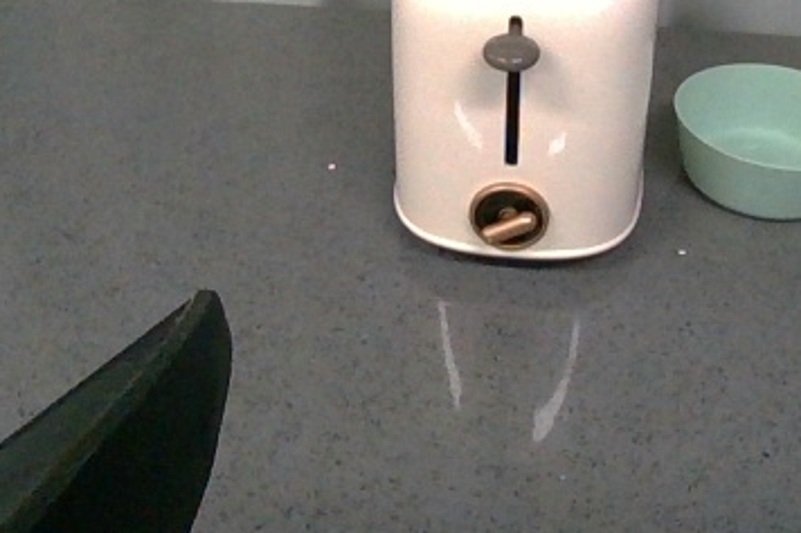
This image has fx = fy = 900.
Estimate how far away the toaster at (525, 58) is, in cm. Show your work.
Real size: about 12.2 cm
Endpoints: (392, 58), (651, 58)
Size in pixels = 651 - 392 = 259 px
Distance = focal length * real size / size in pixels = 900 * 12.2 / 259 = 42.4 cm
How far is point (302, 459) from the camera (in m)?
0.370
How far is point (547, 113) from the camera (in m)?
0.411
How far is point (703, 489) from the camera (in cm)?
36.1
